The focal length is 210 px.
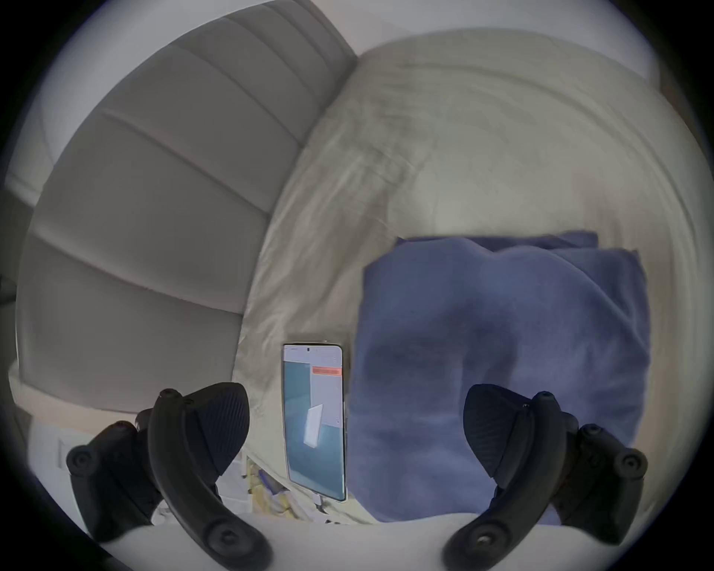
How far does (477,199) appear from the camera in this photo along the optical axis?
15.6cm

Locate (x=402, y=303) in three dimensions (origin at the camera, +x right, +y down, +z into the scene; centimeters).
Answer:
(3.6, 1.4, 16.5)

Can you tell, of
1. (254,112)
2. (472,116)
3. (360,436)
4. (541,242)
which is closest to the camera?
(541,242)

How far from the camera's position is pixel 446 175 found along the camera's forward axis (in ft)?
0.58

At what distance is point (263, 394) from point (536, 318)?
28.6cm

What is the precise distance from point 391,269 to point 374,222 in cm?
5.9

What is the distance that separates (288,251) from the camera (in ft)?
0.86

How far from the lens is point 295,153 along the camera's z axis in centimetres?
31.5

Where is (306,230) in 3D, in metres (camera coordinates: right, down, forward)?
(-0.064, -0.070, 0.254)

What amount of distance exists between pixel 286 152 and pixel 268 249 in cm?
17.6

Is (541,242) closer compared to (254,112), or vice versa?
(541,242)

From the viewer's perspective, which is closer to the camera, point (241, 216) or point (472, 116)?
point (472, 116)

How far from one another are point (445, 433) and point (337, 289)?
0.16 m

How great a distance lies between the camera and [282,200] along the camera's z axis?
305mm

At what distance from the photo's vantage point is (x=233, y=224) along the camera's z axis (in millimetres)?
247

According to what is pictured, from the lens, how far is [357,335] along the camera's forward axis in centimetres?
18.0

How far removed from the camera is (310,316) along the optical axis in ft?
0.71

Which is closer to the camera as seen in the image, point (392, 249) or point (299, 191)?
point (392, 249)

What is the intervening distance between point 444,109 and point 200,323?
41.8cm

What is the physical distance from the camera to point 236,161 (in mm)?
229

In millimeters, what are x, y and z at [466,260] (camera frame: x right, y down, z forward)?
(82, -20, 145)

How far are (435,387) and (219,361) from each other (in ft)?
0.89

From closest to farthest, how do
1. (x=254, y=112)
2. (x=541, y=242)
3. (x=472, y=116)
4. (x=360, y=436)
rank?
(x=541, y=242) < (x=360, y=436) < (x=472, y=116) < (x=254, y=112)
